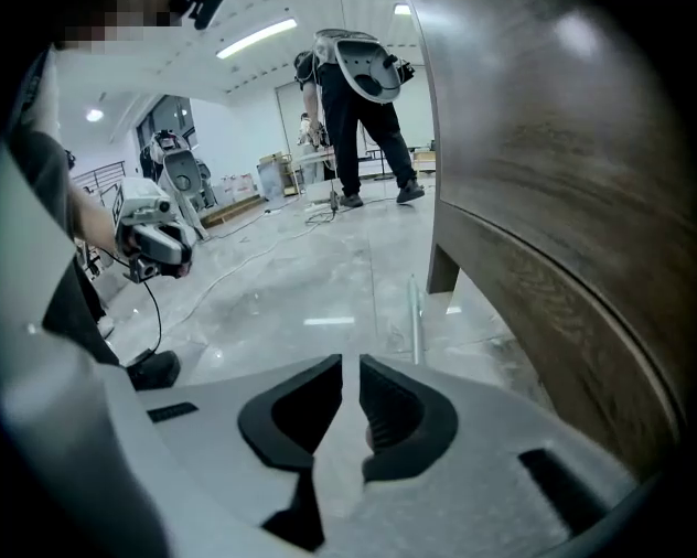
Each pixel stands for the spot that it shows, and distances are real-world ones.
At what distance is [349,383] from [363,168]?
4079mm

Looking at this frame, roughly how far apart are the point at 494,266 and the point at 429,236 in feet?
1.653

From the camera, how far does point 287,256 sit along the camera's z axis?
0.655 meters

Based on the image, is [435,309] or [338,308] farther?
[338,308]

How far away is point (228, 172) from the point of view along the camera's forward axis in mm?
3270

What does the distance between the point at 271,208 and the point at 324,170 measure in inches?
59.03

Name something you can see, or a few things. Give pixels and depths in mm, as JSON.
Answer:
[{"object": "handle", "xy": [414, 318], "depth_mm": 317}]

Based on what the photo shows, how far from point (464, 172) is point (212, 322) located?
0.638 meters

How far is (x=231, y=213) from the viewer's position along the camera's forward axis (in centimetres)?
230.6

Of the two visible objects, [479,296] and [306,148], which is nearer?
[479,296]

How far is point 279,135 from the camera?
2.903 metres

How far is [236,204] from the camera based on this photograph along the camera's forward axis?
9.153ft

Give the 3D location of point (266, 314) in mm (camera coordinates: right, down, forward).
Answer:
(-208, 92, 393)

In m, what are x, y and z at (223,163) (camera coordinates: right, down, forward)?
(-3.221, -2.941, 3.126)

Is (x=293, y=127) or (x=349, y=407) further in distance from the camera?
(x=293, y=127)

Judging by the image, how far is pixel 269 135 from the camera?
2878 millimetres

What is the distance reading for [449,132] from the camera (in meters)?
0.160

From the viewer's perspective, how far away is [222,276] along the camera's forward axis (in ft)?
2.048
